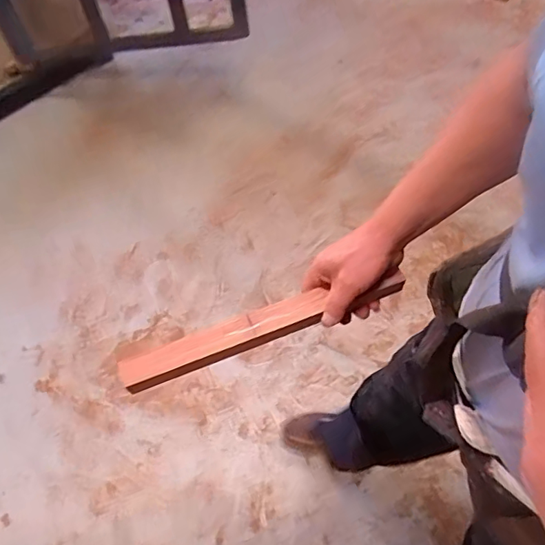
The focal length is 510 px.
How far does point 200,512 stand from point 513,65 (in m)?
1.876

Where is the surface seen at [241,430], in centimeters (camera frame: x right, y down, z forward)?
(-7.9, 40.4, 130.1)

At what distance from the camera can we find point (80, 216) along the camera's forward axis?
1.870 metres

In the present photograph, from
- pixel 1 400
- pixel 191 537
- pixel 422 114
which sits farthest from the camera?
pixel 422 114

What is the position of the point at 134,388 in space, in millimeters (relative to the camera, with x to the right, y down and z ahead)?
(-145, 123, 539)

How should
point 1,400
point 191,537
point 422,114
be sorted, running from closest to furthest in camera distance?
point 191,537, point 1,400, point 422,114

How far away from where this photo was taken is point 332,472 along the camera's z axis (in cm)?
123.6

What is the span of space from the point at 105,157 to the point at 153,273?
0.614 meters

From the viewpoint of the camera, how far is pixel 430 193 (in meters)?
0.506

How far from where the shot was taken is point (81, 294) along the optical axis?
1528 millimetres

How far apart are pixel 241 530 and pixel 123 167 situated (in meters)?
1.325

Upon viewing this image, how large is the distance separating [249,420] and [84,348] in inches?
20.31

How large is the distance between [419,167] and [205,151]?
1552 mm

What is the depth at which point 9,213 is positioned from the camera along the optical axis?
6.019ft

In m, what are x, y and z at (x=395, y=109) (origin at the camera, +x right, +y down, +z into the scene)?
(0.469, -0.623, 1.916)

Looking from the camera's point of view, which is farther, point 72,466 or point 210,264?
point 210,264

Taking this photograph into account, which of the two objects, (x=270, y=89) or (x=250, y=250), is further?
(x=270, y=89)

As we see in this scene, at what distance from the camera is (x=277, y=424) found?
131.1cm

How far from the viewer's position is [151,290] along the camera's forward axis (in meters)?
1.539

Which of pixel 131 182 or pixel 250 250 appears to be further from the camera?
pixel 131 182

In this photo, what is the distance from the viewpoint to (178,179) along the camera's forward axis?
1.926 meters

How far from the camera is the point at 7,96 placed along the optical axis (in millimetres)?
1895

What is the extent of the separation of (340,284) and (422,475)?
89.1 cm
